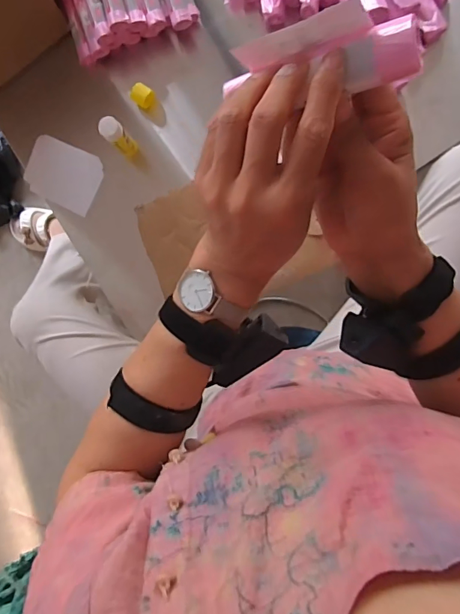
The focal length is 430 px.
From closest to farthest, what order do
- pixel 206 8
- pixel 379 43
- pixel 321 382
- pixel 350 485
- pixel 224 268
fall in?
1. pixel 379 43
2. pixel 350 485
3. pixel 224 268
4. pixel 321 382
5. pixel 206 8

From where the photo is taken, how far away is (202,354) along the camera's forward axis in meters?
0.341

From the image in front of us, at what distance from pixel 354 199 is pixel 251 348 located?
0.150 metres

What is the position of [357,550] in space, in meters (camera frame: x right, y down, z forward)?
(0.062, 0.120, 0.240)

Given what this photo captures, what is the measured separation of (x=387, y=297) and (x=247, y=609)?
22.5 centimetres

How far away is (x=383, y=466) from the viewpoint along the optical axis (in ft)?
0.945

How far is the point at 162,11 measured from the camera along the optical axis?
626 mm

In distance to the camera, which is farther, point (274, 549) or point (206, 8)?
point (206, 8)

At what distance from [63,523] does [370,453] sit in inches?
8.77

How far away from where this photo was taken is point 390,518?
0.254 metres

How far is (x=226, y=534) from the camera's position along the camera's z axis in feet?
0.860

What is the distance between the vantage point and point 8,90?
2.253ft

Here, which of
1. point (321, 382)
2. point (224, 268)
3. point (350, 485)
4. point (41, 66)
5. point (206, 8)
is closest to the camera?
point (350, 485)

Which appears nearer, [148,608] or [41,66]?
[148,608]

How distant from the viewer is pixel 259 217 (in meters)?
0.261

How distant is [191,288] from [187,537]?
0.162 meters

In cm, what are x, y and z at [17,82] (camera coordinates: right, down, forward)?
(-37.3, -39.4, 69.1)

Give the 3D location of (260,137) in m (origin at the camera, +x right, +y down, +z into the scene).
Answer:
(0.017, -0.098, 0.242)

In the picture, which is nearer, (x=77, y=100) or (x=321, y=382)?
(x=321, y=382)

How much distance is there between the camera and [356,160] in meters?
0.288

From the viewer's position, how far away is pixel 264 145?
244mm

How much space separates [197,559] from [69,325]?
1.577 ft

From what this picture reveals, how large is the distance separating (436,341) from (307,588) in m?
0.209
